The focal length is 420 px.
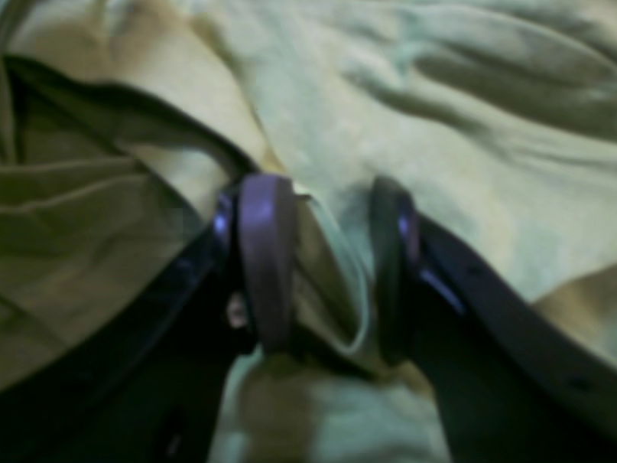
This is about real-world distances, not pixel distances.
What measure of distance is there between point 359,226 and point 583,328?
0.210 ft

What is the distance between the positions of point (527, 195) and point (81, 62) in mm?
117

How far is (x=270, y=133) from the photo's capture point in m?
0.112

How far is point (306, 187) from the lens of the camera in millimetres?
109

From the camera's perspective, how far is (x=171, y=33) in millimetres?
110

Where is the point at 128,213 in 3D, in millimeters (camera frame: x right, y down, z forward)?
(-48, -5, 116)

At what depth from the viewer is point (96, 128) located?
0.378 ft

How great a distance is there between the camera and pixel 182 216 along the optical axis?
0.377ft

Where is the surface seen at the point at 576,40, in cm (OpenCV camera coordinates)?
(6.3, -4.5, 9.5)

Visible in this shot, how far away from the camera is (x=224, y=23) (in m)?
0.112

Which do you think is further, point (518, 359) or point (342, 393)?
point (342, 393)

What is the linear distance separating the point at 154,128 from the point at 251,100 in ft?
0.088

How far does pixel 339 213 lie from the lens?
4.25 inches

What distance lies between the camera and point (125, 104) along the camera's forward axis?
0.374 ft

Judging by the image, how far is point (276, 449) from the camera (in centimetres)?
11.2

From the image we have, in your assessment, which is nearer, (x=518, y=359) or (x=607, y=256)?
(x=518, y=359)

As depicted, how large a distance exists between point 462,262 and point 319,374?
0.055 meters

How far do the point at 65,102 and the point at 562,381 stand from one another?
0.420ft

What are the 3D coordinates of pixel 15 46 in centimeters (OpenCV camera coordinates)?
(-7.4, -4.7, 11.0)

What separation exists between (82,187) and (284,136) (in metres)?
0.055
